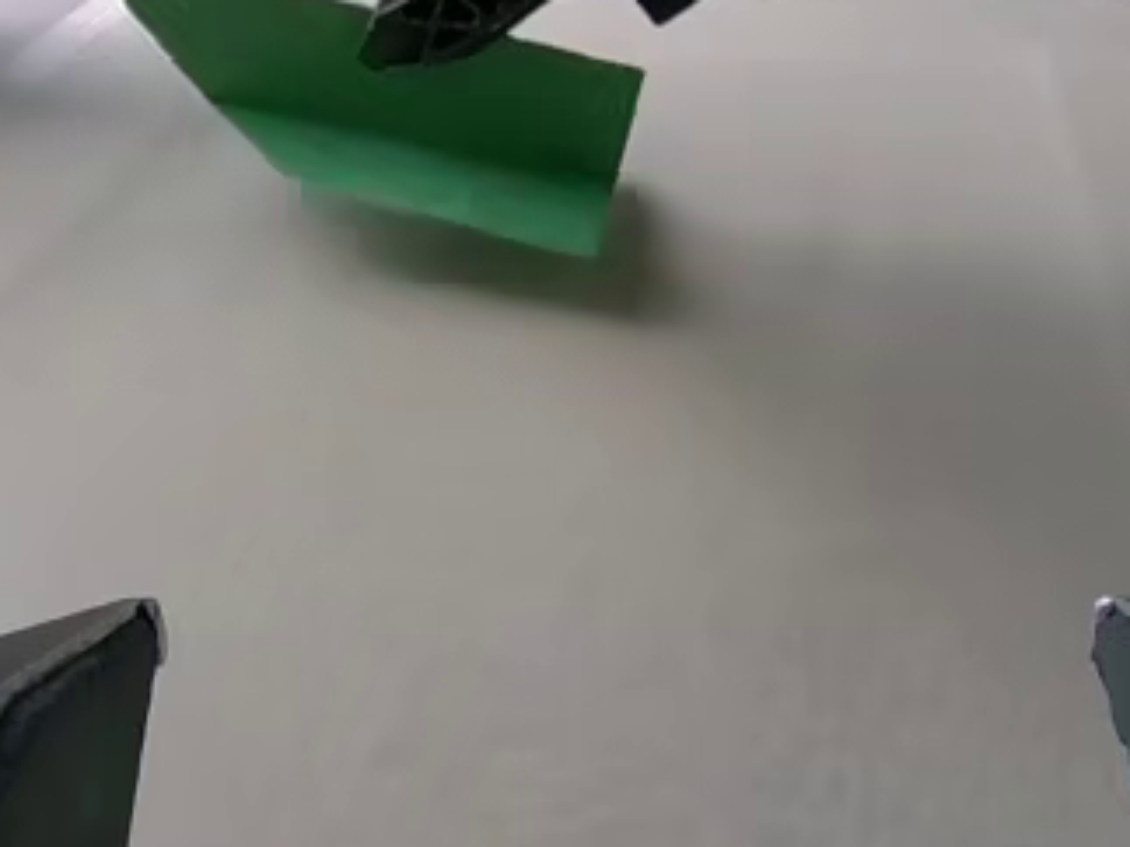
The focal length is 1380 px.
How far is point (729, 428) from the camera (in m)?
0.314
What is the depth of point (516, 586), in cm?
26.8
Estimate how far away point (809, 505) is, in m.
0.297
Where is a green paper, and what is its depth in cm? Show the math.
Position in the image: (505, 141)
Endpoints: (173, 58), (618, 165)
Size in the image = √((618 − 173)² + (165 − 58)²) = 458 px
True size ≈ 12.1 cm
Distance from the camera = focal length × true size / size in the image = 1380 × 12.1 / 458 = 36.5 cm
